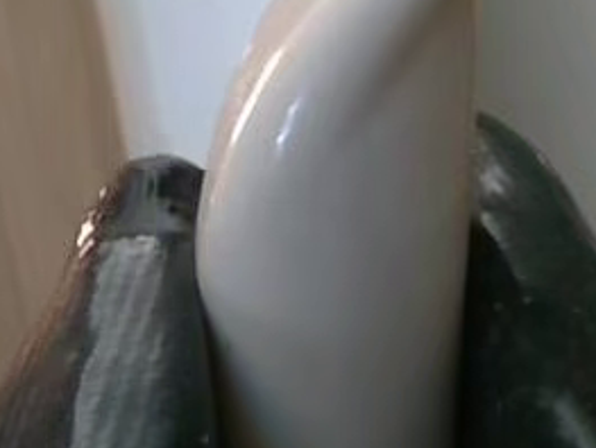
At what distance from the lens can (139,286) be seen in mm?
63

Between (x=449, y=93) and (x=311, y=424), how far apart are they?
2.6 centimetres

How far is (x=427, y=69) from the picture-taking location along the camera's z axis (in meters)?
0.06

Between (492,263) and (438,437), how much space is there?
1.4 centimetres

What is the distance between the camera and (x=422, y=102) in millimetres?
62

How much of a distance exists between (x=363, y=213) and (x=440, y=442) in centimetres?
2.0

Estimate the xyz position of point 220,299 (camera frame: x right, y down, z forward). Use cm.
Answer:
(-0.6, 0.5, 6.6)

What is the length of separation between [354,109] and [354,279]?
1.2 cm

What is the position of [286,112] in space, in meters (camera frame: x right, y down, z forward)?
(-0.001, -0.008, 0.061)

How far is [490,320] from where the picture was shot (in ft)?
0.21

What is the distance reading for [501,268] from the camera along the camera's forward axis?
0.07 metres

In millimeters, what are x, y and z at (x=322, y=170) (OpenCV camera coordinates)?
(2, -4, 61)

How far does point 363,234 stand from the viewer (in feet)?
0.21

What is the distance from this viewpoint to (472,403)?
0.213 feet

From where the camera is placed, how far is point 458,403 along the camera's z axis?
0.07 metres

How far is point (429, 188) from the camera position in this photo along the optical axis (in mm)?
64

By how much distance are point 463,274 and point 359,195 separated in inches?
0.46
